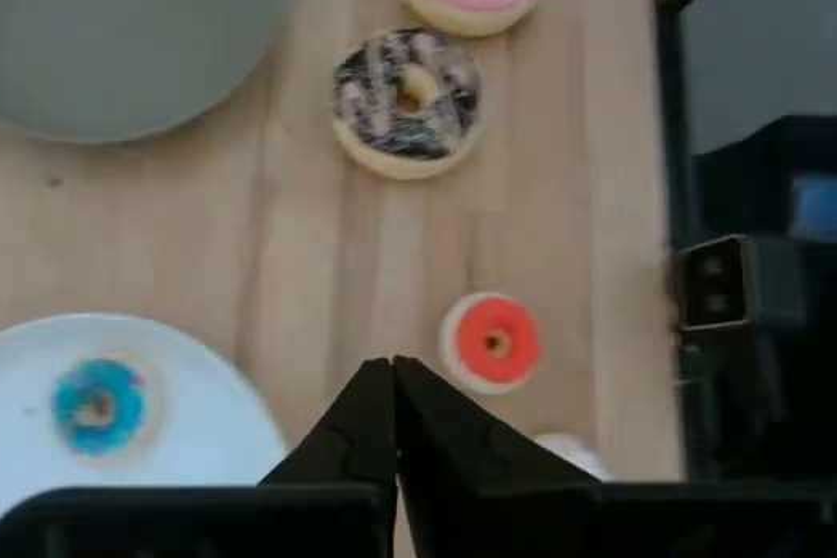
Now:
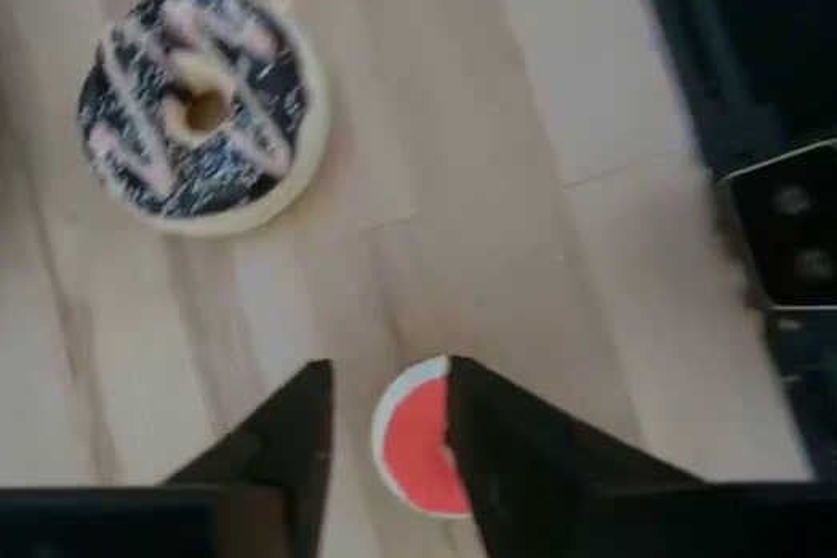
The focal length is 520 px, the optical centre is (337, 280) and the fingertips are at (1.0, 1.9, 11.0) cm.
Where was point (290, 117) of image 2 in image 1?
[465, 124]
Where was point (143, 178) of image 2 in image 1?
[371, 120]
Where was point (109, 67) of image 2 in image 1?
[370, 54]
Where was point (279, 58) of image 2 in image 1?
[471, 90]
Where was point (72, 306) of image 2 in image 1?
[266, 182]
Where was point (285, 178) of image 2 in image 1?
[449, 156]
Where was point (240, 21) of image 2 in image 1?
[457, 63]
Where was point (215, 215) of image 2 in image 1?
[400, 158]
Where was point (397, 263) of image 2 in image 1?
[484, 237]
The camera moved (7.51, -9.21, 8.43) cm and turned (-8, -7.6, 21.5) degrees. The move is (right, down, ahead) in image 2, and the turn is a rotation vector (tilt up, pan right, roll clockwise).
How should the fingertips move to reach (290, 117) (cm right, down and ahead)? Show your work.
Match in image 1: (465, 124)
Lens distortion: small
Corrected for the turn = (465, 124) rotated by (8, 7.6, -21.5) degrees = (461, -19)
Shift in x = 461 - 290 = 171 px
Pixels from centre = 461 - 337 = 124 px
Depth = (focal length * move right - pixels from centre * move ahead) / shift = (520 * 7.51 - 124 * 8.43) / 171 = (3905.2 - 1045.32) / 171 = 2859.88 / 171 = 16.7 cm
Right of the camera = (x - centre x) * depth / focal length = (290 - 337) * 16.7 / 520 = -1.5 cm
Down from the camera = (y - centre y) * depth / focal length = (117 - 280) * 16.7 / 520 = -5.2 cm
From the fingertips = (right, down, depth) - fingertips = (-1.5, -5.2, 16.7) - (1.0, 1.9, 11.0) = (-2.5, -7.1, 5.7) cm
If I closed now, would that point be between the fingertips? no
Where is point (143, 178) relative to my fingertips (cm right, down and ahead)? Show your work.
Match in image 1: (371, 120)
Lens distortion: small
Corrected for the turn = (371, 120) rotated by (8, 7.6, -21.5) degrees = (364, 21)
Shift in x = 364 - 143 = 221 px
Pixels from centre = 364 - 337 = 27 px
Depth = (focal length * move right - pixels from centre * move ahead) / shift = (520 * 7.51 - 27 * 8.43) / 221 = (3905.2 - 227.61) / 221 = 3677.59 / 221 = 16.6 cm
Right of the camera = (x - centre x) * depth / focal length = (143 - 337) * 16.6 / 520 = -6.2 cm
Down from the camera = (y - centre y) * depth / focal length = (178 - 280) * 16.6 / 520 = -3.3 cm
From the fingertips = (right, down, depth) - fingertips = (-6.2, -3.3, 16.6) - (1.0, 1.9, 11.0) = (-7.2, -5.2, 5.6) cm
If I closed now, would that point be between the fingertips? no
